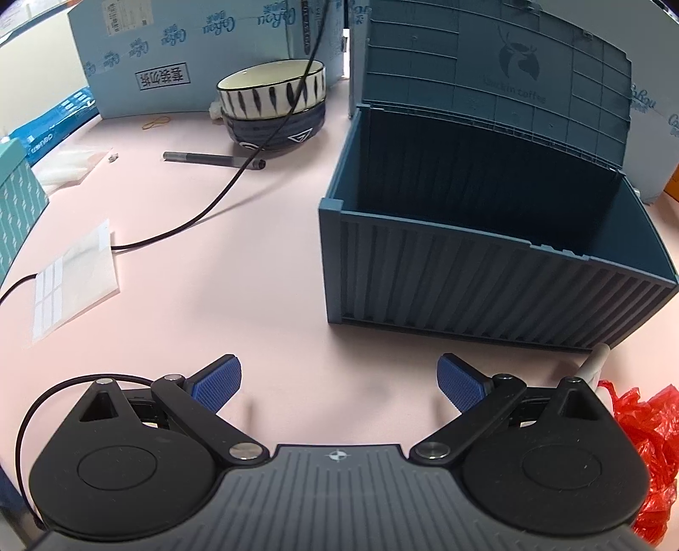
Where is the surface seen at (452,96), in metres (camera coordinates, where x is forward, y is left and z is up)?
(0.170, -0.074, 0.122)

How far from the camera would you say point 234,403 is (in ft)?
0.559

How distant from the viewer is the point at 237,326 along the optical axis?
19.9 centimetres

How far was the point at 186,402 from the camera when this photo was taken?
0.256 ft

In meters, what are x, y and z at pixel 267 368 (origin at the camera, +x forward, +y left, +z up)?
(0.183, 0.042, -0.051)

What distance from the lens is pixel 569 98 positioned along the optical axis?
0.148m

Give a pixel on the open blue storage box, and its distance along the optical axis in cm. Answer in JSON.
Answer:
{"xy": [488, 271], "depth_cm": 13.5}

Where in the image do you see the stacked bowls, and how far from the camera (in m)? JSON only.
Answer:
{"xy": [274, 106], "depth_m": 0.253}

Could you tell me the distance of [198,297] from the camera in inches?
8.36

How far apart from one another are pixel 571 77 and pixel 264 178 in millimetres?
281

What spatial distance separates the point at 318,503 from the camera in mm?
46

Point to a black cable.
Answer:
[191,222]

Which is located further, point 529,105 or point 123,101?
point 123,101

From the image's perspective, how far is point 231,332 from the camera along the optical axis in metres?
0.197

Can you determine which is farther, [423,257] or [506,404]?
[423,257]

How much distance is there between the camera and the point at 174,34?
293mm

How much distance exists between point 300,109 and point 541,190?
223 millimetres

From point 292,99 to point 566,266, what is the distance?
0.256 metres

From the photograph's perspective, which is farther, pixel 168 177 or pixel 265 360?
pixel 168 177

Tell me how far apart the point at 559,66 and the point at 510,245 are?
0.518 ft
